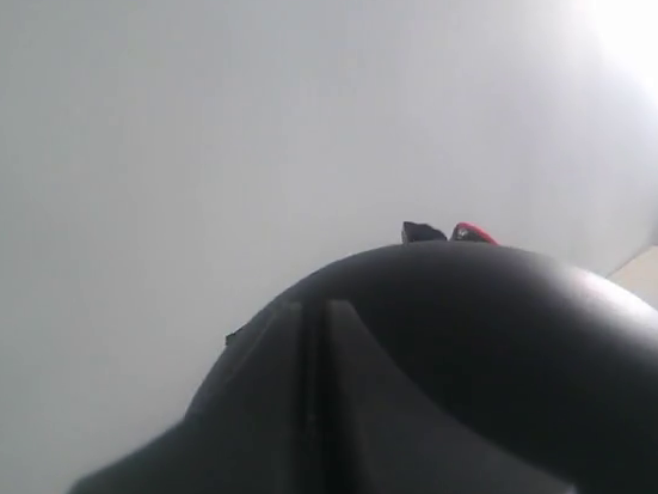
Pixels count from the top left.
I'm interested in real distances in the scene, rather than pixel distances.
1. For the log: distance between the spot at pixel (348, 150) and the spot at pixel (542, 114)?
51.5 cm.
2. What's the length of the vector from the spot at pixel (161, 105) to the spot at pixel (613, 20)?
109.1 cm.
3. Tell me how far into the scene the spot at pixel (416, 34) sits, measured from the camera.
74.4 cm.
4. Distance from camera to the spot at pixel (542, 114): does it exceed 53 cm? Answer yes or no.
Yes.
